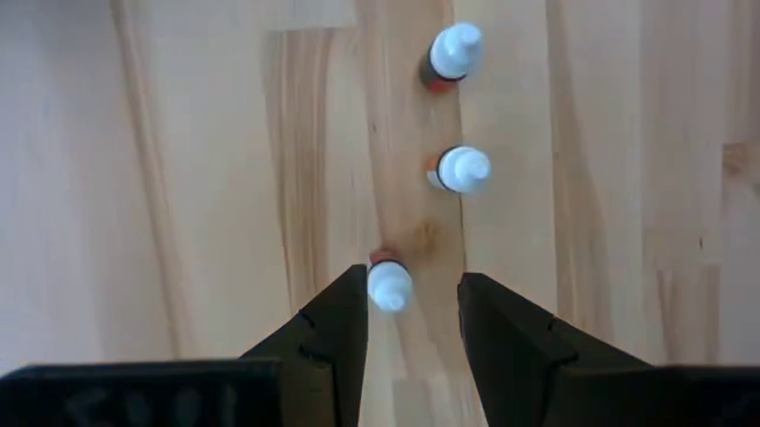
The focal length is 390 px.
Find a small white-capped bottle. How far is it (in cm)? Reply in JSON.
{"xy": [457, 170], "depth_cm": 13.8}
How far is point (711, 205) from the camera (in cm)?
19.5
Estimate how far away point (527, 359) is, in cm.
6.8
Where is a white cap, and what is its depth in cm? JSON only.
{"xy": [388, 280], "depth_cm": 14.0}
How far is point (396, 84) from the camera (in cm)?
17.2
